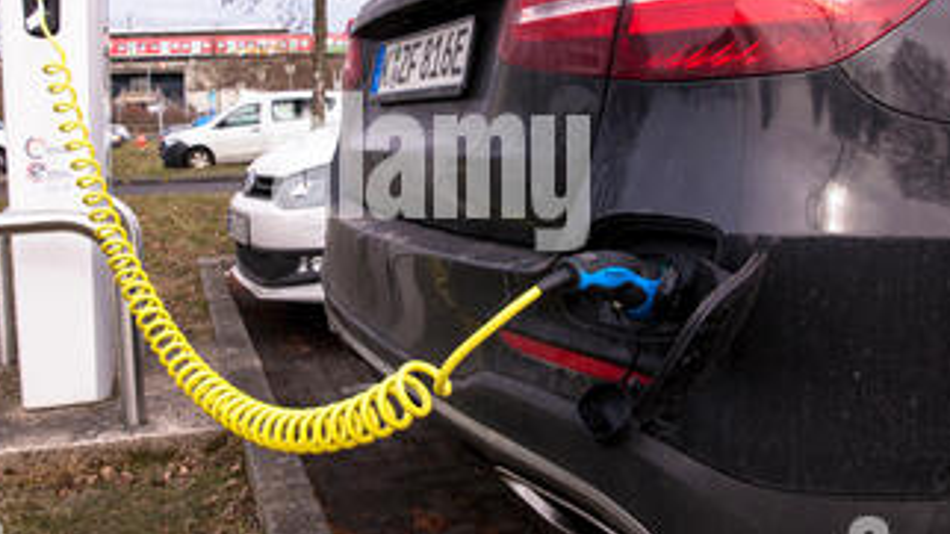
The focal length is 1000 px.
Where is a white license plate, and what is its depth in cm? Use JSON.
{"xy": [426, 63], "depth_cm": 225.4}
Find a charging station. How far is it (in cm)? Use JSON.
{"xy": [36, 146], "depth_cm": 318.2}
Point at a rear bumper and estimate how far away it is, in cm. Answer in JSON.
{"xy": [765, 517], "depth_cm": 156.6}
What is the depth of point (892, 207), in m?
1.539
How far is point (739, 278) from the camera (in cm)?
153.5
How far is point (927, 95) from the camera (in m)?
1.551
